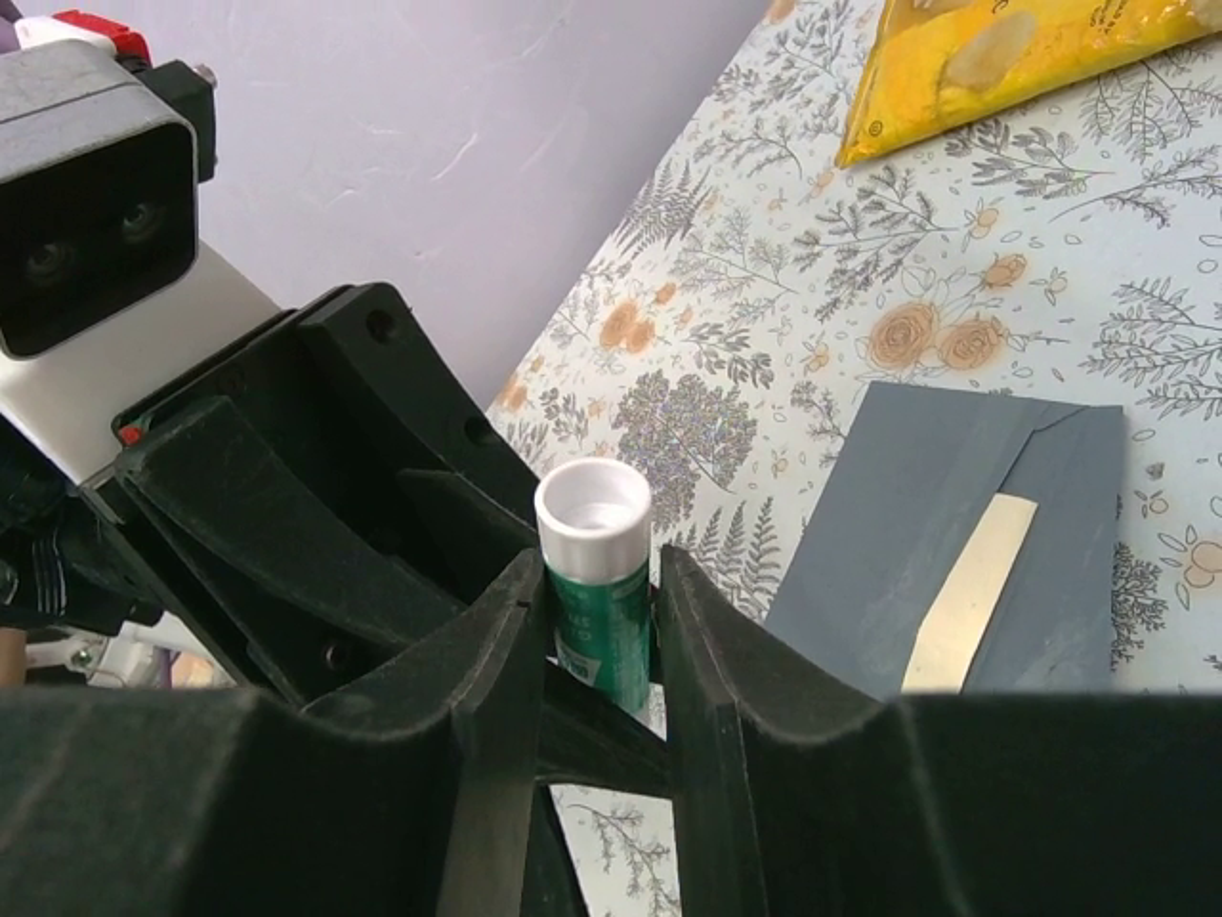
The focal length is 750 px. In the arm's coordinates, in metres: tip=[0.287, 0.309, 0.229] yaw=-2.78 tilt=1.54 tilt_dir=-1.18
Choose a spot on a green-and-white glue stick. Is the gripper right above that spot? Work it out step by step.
Green-and-white glue stick: pixel (592, 505)
Where the gripper would land: (1053, 770)
Gap right in the image ≈ 0.016 m (measured parallel to the ground, though from here the point appears left of the landing spot)
Gap up in the image ≈ -0.003 m
Image right, in the arm's axes = (cos(yaw), sin(yaw)) = (cos(-2.78), sin(-2.78)) = (-0.935, -0.354)
Image up, in the arm's axes = (-sin(yaw), cos(yaw)) = (0.354, -0.935)
Move = gap right × image right + gap up × image up = 0.016 × (-0.935, -0.354) + (-0.003) × (0.354, -0.935) = (-0.016, -0.003) m
Target = tip + move = (0.287, 0.309) + (-0.016, -0.003) = (0.271, 0.306) m
Distance to move = √((-0.016)² + (-0.003)²) = 0.016 m
Lined up (within 0.02 m)? 0.016 < 0.02, so yes
